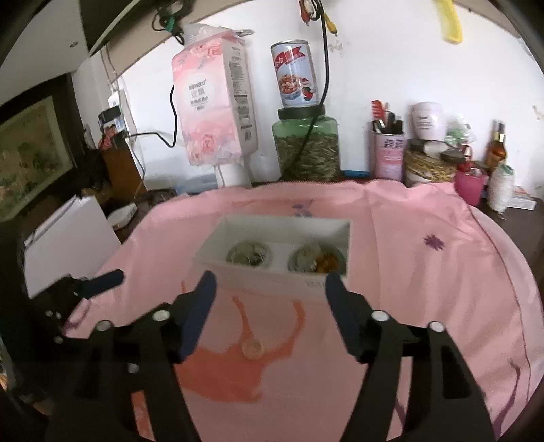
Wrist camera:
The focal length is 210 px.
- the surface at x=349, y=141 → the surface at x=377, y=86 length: 5.3 inches
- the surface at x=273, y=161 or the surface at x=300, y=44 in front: the surface at x=300, y=44
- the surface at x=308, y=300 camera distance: 8.4 inches
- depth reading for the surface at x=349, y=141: 15.2 inches
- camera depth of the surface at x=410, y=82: 10.3 inches
